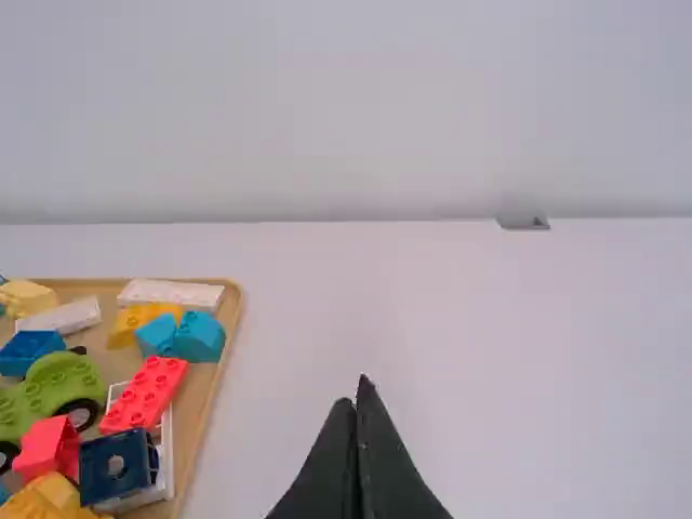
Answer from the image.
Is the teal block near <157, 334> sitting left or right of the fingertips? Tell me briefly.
Left, as far as I can tell.
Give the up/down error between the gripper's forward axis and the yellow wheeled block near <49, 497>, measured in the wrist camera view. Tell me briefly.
Estimate: 145 mm down.
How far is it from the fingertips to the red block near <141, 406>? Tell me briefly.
It measures 245 mm.
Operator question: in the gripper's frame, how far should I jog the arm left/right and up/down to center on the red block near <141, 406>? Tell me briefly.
You'd move 145 mm to the left and 138 mm down.
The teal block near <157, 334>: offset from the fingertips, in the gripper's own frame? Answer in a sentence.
It's 158 mm to the left, 125 mm down and 204 mm forward.
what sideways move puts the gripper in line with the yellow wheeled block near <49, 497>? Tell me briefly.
Around 169 mm to the left.
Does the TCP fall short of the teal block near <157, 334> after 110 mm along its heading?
Yes
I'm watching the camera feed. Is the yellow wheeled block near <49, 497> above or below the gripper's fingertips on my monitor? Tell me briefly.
The yellow wheeled block near <49, 497> appears below the gripper's fingertips in the shot.
